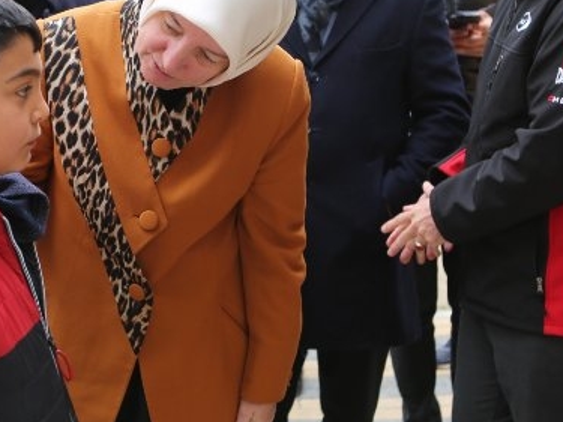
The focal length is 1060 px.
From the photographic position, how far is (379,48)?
9.51 feet

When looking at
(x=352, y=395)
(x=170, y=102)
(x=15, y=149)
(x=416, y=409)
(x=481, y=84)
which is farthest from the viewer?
(x=416, y=409)

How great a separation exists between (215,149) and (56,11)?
1.21m

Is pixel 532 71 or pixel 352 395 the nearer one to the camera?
pixel 532 71

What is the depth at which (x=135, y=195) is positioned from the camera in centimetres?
209

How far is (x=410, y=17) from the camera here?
2.94 m

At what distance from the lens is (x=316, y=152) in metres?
2.91

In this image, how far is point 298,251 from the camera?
2294 mm

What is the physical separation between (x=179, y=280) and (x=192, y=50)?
20.8 inches

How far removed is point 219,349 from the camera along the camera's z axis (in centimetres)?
229

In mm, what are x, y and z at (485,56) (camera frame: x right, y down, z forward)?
(488, -373, 2609)

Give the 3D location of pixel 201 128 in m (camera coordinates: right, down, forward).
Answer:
(-0.16, -0.16, 2.12)

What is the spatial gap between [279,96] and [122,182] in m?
0.36

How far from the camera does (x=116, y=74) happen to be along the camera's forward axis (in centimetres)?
211

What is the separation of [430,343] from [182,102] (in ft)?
6.17

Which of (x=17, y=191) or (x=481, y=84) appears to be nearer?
(x=17, y=191)

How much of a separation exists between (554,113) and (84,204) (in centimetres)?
99

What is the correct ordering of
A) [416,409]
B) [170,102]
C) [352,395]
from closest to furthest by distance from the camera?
1. [170,102]
2. [352,395]
3. [416,409]

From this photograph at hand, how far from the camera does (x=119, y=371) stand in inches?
86.5

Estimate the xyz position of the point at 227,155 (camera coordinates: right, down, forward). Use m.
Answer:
(-0.11, -0.11, 2.10)

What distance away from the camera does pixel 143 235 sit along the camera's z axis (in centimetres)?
210

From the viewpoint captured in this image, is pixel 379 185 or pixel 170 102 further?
pixel 379 185

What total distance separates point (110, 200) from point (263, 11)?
1.62ft
